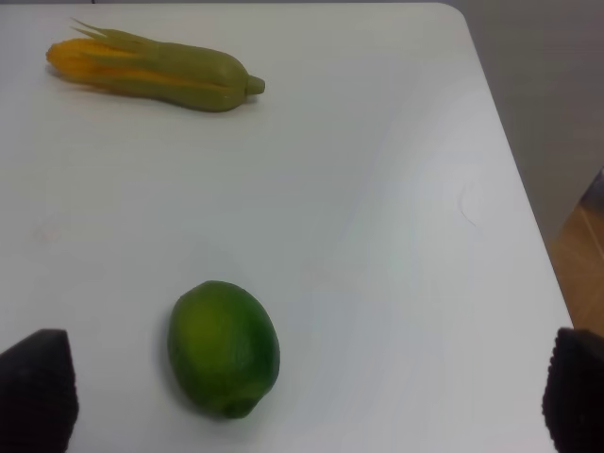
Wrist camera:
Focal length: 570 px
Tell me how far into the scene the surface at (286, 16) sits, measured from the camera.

23.2 inches

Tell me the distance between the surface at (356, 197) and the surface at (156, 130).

7.2 inches

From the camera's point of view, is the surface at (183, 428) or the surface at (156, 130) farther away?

the surface at (156, 130)

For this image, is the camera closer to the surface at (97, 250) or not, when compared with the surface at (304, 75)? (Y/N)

Y

